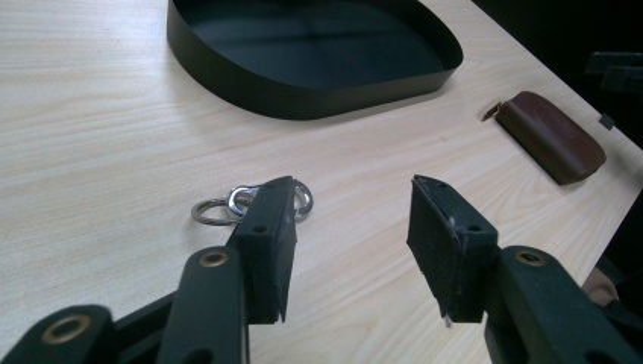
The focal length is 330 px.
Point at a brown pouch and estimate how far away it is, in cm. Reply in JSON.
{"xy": [563, 147], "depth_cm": 30.8}
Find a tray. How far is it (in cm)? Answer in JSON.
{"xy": [304, 59], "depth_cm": 26.9}
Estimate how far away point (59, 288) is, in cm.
12.2
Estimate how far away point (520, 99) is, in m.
0.343
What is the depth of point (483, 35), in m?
0.499
